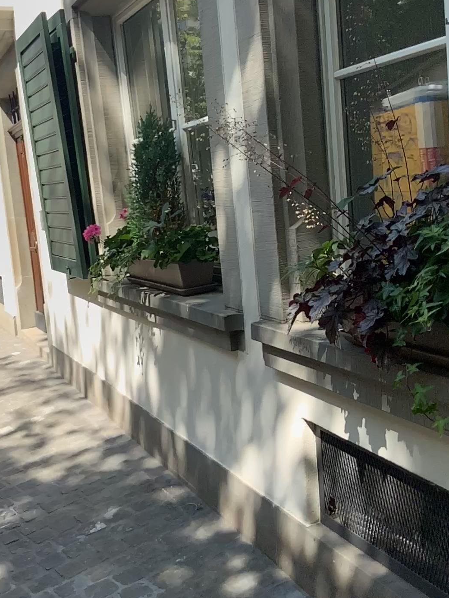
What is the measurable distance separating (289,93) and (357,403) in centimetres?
96

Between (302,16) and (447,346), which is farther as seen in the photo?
(302,16)

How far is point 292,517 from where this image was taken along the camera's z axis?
236cm

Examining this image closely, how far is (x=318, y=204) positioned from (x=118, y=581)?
1533 mm

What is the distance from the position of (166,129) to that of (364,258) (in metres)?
1.76

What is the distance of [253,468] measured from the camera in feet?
8.47

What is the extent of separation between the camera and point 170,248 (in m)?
3.04

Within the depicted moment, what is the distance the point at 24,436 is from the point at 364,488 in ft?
8.38

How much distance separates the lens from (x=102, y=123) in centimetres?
391

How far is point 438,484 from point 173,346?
1689 millimetres

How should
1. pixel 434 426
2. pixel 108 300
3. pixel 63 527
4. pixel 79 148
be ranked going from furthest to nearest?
pixel 79 148 > pixel 108 300 > pixel 63 527 > pixel 434 426

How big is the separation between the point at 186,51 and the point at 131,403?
1.89 metres

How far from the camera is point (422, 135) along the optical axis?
242 centimetres

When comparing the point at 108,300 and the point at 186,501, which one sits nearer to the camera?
the point at 186,501

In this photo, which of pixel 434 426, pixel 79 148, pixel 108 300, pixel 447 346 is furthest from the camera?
pixel 79 148

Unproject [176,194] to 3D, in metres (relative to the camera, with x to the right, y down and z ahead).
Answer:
(-0.23, -0.49, 3.21)

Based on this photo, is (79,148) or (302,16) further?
(79,148)

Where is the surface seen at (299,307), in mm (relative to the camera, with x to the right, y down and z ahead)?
(181, 19, 1683)

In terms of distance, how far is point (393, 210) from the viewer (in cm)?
172

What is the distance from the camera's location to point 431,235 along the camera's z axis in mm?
1487

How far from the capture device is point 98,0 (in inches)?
138

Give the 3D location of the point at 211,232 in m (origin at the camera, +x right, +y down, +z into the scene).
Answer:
(-0.05, -0.29, 2.99)

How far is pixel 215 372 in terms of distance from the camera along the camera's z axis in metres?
2.79
